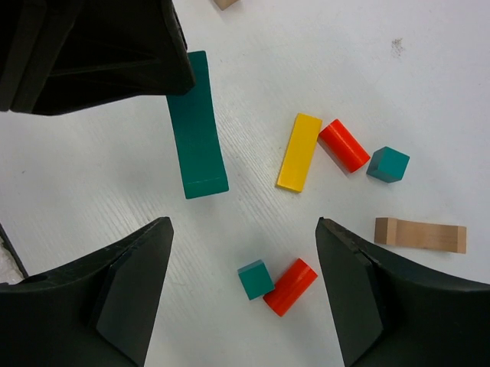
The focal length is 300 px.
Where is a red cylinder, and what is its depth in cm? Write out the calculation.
Position in the image: (346, 148)
Endpoints: (327, 126), (361, 166)
Size in pixels = √((361 - 327)² + (166 - 126)²) = 52 px
Physical size ≈ 4.9 cm
Depth = focal length · physical size / size in pixels = 300 · 4.9 / 52 = 28.3 cm
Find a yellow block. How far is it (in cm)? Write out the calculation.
Position in the image: (307, 128)
Endpoints: (288, 189), (310, 116)
Size in pixels = √((310 - 288)² + (189 - 116)²) = 76 px
Physical size ≈ 7.4 cm
Depth = focal length · physical size / size in pixels = 300 · 7.4 / 76 = 29.2 cm
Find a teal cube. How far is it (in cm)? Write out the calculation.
Position in the image: (254, 275)
Endpoints: (249, 265), (262, 295)
Size in pixels = √((262 - 249)² + (295 - 265)²) = 33 px
Physical size ≈ 2.8 cm
Depth = focal length · physical size / size in pixels = 300 · 2.8 / 33 = 25.5 cm
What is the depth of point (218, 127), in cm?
30.3
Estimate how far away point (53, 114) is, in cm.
11.0
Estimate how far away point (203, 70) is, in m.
0.160
